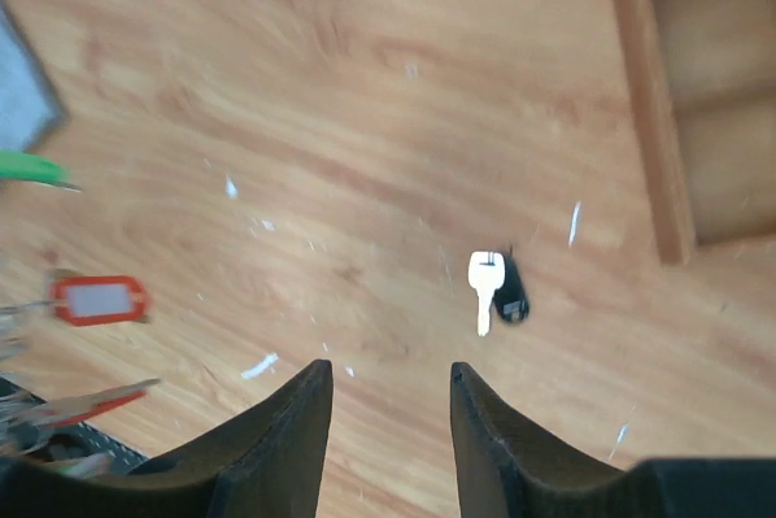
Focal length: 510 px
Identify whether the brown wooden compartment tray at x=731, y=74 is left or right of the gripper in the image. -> right
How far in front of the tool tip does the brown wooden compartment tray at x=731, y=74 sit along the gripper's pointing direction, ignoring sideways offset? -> ~230 mm
